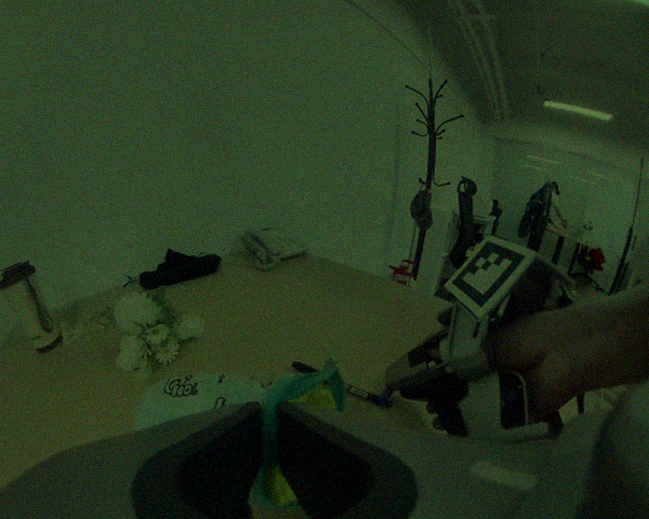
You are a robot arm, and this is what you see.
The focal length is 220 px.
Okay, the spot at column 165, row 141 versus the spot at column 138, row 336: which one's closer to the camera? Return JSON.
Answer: {"value": "spot at column 138, row 336"}
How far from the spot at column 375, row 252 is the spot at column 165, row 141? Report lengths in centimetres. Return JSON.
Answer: {"value_cm": 140.2}
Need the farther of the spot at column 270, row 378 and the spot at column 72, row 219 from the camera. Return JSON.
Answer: {"value": "spot at column 72, row 219"}
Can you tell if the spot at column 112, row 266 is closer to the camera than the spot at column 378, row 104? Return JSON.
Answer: {"value": true}
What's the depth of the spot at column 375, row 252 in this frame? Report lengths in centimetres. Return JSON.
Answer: {"value_cm": 162.5}
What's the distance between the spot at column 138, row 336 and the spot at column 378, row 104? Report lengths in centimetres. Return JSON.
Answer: {"value_cm": 166.1}
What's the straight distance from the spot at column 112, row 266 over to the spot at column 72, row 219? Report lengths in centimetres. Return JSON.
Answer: {"value_cm": 18.7}
